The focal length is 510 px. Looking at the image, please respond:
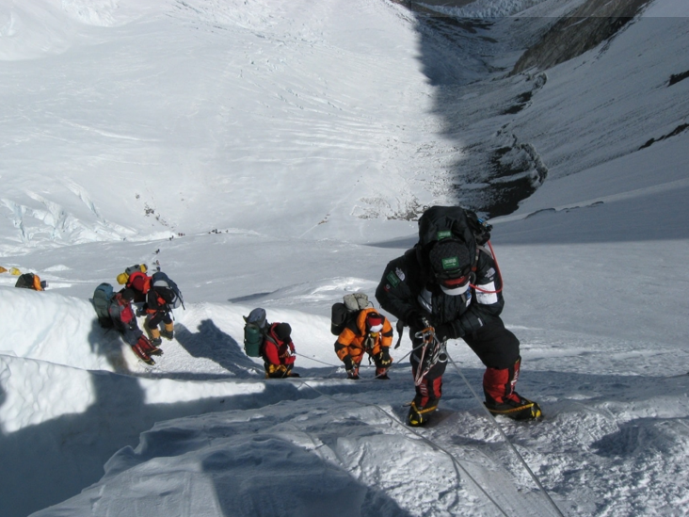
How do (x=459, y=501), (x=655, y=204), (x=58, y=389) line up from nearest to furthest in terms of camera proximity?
(x=459, y=501), (x=58, y=389), (x=655, y=204)

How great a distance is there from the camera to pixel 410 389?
4.22 m

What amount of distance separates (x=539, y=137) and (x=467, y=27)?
37.1m

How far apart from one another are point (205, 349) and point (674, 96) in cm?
2294

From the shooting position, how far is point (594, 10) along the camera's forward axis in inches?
1452

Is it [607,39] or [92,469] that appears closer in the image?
[92,469]

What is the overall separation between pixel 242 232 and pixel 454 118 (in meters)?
18.7

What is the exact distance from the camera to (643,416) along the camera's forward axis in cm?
257

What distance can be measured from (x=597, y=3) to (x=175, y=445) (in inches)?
1737

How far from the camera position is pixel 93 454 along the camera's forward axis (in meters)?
3.48

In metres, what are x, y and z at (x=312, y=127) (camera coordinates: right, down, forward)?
(-1.76, -7.10, 27.84)

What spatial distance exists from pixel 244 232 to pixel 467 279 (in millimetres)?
17139

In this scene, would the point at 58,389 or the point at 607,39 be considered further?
the point at 607,39

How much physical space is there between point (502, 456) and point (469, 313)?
74cm

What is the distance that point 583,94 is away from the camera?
90.4 feet

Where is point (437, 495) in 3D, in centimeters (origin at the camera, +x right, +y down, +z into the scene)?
(39, 100, 216)

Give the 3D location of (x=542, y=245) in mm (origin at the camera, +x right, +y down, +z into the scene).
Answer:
(4249, -282, 11008)

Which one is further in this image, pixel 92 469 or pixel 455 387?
pixel 455 387

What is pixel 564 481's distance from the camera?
2238mm

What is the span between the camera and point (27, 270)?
42.0 ft

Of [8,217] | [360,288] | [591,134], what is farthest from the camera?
[591,134]

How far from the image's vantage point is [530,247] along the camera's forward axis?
10.9 metres

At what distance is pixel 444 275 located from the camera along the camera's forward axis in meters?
2.65
